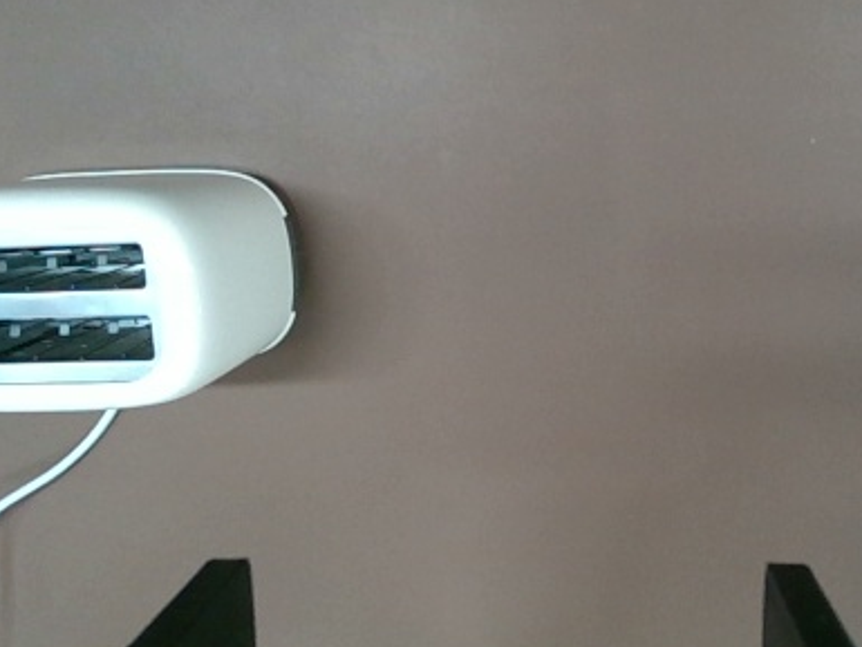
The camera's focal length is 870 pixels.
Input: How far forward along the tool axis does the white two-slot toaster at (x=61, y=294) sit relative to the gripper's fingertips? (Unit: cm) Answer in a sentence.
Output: The white two-slot toaster at (x=61, y=294) lies ahead of the gripper tips, along the gripper axis, by 34.6 centimeters.
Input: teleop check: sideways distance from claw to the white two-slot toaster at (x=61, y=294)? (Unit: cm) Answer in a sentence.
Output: Taken left-right from the claw, the white two-slot toaster at (x=61, y=294) is located 28.5 centimeters to the left.
